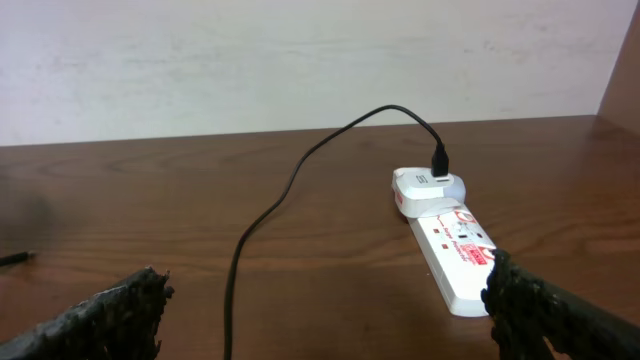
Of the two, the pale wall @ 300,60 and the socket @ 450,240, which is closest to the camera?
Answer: The socket is closer.
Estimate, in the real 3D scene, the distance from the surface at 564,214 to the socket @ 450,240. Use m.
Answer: Looks like 0.169 m.
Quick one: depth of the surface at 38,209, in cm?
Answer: 43.8 cm from the camera.
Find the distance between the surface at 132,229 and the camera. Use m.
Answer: About 0.391 m from the camera.
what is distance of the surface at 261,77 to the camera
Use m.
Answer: I'd estimate 0.575 m.
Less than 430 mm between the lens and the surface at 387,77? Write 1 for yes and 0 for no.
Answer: 0
